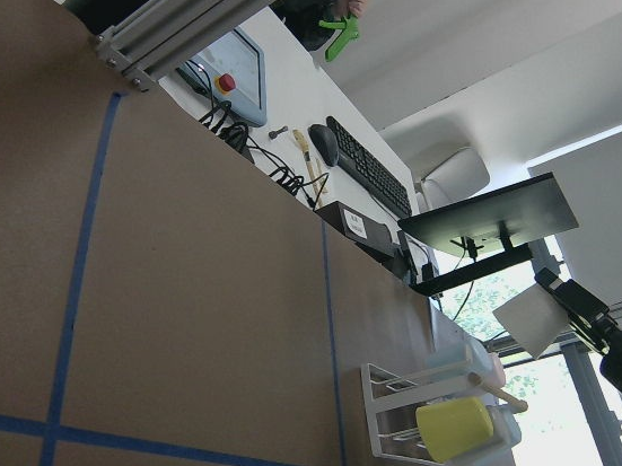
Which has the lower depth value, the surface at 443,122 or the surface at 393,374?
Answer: surface at 393,374
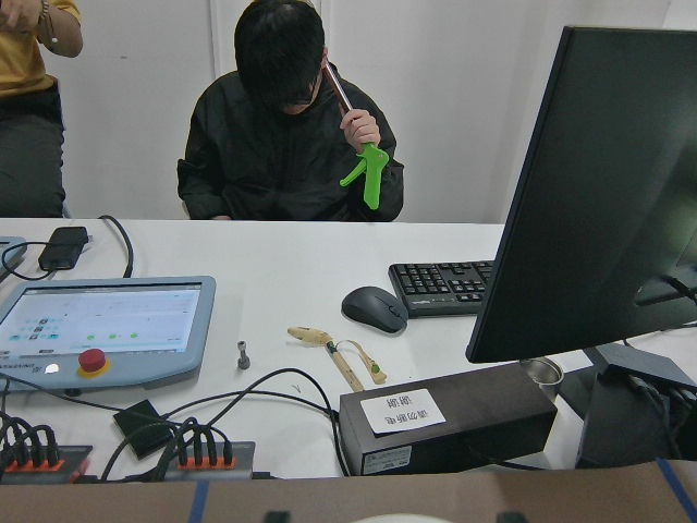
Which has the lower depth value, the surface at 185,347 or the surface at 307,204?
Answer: surface at 185,347
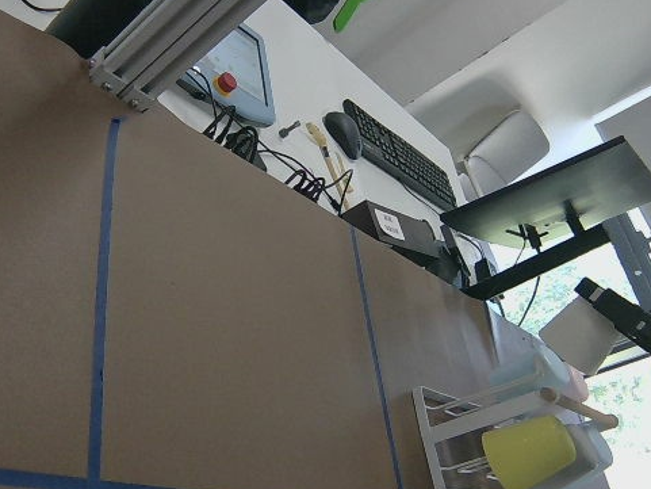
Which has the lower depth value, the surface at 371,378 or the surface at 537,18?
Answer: surface at 371,378
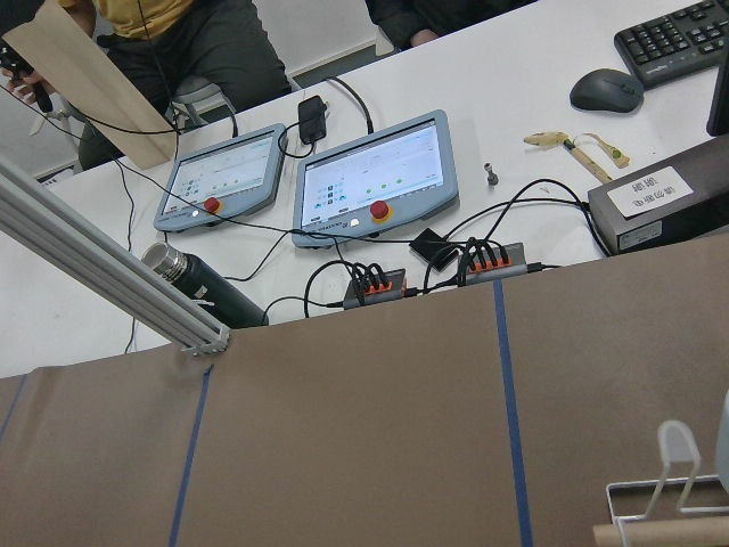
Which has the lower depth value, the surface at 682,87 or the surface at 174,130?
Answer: surface at 682,87
